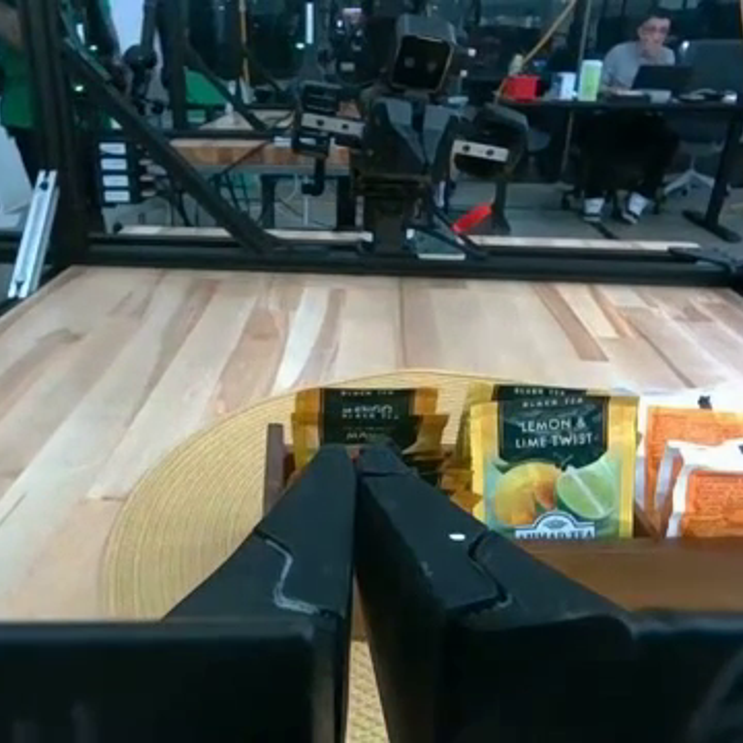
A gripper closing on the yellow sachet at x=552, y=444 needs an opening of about 6.5 centimetres.
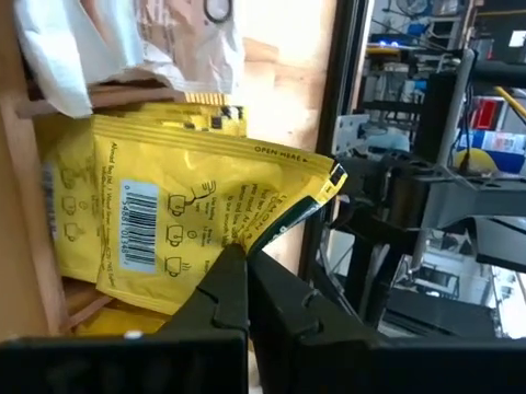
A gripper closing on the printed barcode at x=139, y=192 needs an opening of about 1.2 centimetres.
